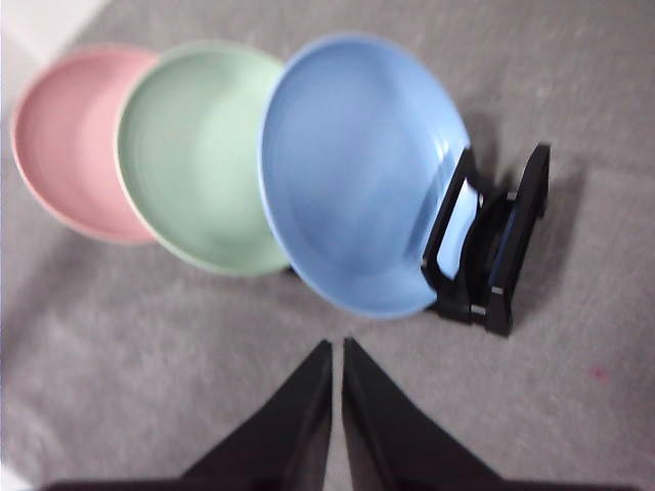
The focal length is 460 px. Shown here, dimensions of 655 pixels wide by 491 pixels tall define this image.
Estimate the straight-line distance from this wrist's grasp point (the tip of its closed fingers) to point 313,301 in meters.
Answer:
0.281

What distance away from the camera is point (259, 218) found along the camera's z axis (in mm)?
405

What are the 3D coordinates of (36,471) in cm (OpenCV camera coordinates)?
(-26.6, 20.2, 40.8)

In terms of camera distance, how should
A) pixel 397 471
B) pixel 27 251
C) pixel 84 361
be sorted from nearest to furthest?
pixel 397 471 → pixel 84 361 → pixel 27 251

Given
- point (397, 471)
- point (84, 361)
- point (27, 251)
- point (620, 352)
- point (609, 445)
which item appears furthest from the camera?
point (27, 251)

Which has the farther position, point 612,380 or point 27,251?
point 27,251

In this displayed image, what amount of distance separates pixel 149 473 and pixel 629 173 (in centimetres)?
45.0

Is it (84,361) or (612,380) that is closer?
(612,380)

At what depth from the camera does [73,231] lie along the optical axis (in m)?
0.561

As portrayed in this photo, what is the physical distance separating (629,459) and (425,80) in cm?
29.3

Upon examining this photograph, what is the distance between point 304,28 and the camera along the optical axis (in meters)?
0.610

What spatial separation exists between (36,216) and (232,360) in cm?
38.8

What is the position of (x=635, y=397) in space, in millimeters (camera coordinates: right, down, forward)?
(189, 97, 293)

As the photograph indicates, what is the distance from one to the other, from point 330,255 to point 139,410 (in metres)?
0.228

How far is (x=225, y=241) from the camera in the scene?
0.382 metres

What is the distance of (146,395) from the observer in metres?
0.408

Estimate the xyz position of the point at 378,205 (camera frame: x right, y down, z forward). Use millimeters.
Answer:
(33, -30, 359)

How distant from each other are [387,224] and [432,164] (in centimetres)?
6.7

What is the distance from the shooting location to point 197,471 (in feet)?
0.225

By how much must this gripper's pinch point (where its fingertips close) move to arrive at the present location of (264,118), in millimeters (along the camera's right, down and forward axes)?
(-45, -108, 164)

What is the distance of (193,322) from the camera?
43.1cm

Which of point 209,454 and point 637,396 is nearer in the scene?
point 209,454

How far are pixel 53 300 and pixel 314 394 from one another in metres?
0.522

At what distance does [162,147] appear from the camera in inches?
14.64

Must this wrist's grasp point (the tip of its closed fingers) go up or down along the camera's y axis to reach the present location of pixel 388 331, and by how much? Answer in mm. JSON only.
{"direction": "down", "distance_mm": 41}

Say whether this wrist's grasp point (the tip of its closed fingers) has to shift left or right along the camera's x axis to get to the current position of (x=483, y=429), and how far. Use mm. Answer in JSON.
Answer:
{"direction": "right", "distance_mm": 99}

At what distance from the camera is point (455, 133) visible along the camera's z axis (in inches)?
14.56
